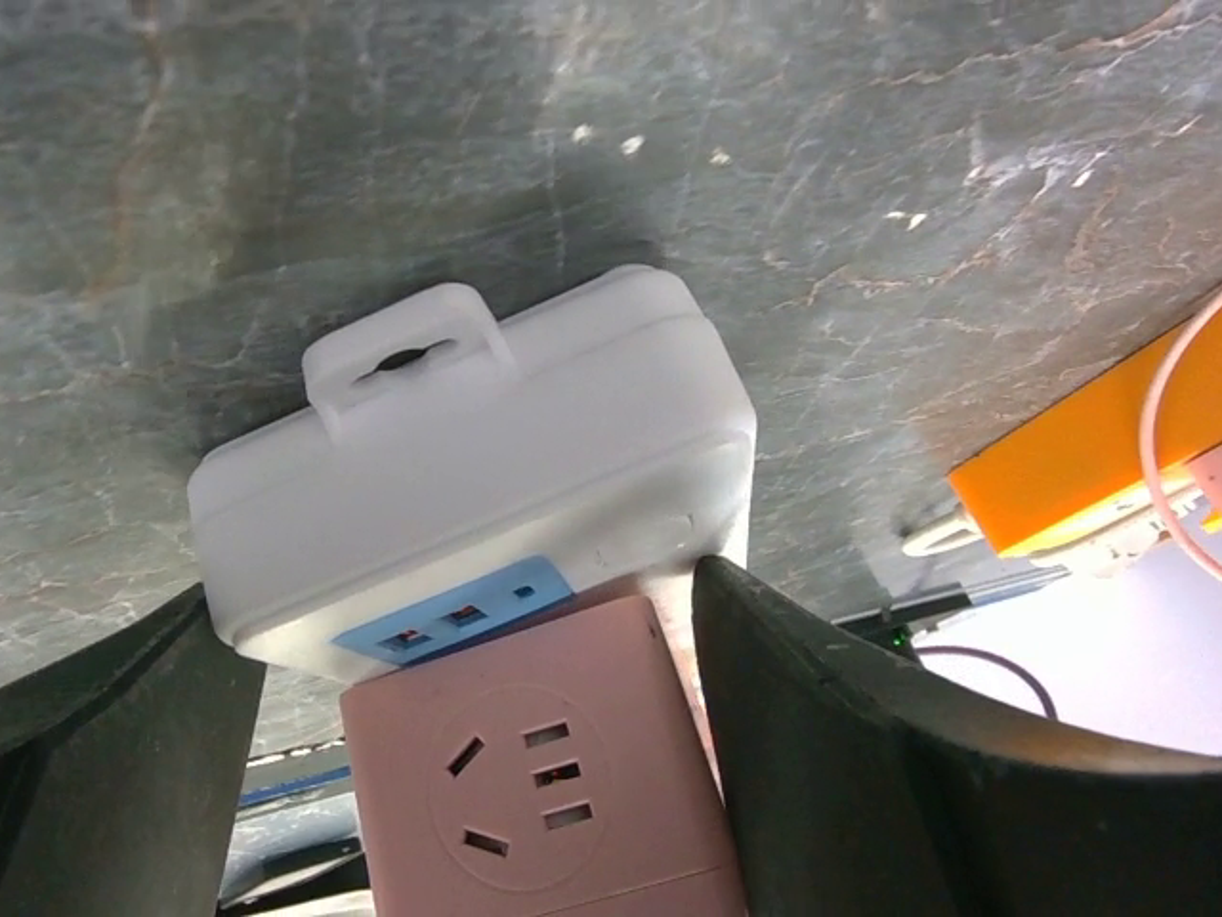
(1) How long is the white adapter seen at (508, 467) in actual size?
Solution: 7.5 centimeters
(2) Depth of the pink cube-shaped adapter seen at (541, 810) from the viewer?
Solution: 12.1 centimeters
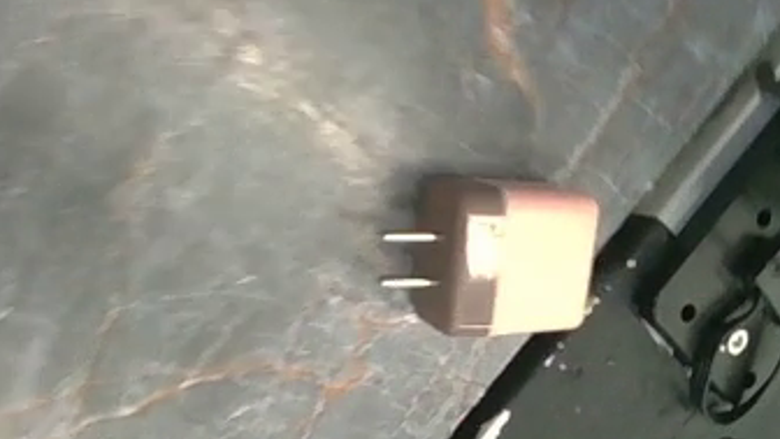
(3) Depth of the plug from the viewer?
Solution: 26.9 centimeters
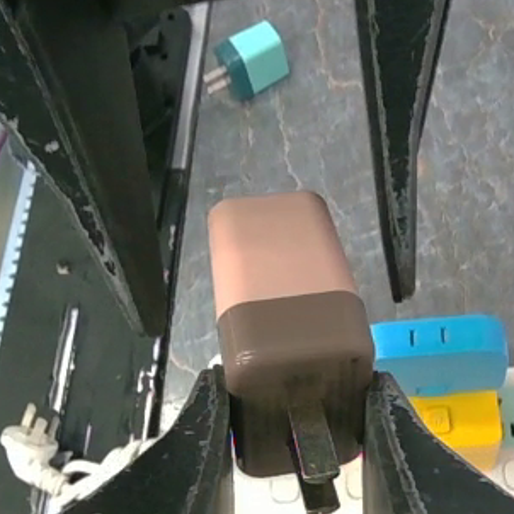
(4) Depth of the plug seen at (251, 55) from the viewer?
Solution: 51.9 centimeters
